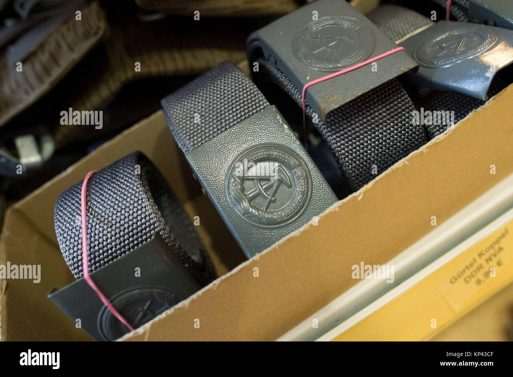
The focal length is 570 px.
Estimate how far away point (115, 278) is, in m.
0.26
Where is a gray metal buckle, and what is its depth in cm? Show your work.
Position in the image: (261, 180)
Endpoints: (222, 132), (298, 227)
Size in pixels = √((298 - 222)² + (227 - 132)²) = 122 px
Real size ≈ 6.0 cm
Distance = focal length × real size / size in pixels = 570 × 6.0 / 122 = 28.0 cm
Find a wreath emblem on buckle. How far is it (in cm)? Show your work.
Position in the image: (269, 185)
Endpoints: (228, 174), (309, 197)
Size in pixels = √((309 - 228)² + (197 - 174)²) = 84 px
Real size ≈ 4.1 cm
Distance = focal length × real size / size in pixels = 570 × 4.1 / 84 = 27.8 cm
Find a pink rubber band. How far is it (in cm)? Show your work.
Position in the image: (85, 253)
Endpoints: (83, 179), (131, 330)
Size in pixels = √((131 - 83)² + (330 - 179)²) = 158 px
Real size ≈ 7.3 cm
Distance = focal length × real size / size in pixels = 570 × 7.3 / 158 = 26.3 cm
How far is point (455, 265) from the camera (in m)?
0.30
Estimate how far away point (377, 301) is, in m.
0.29
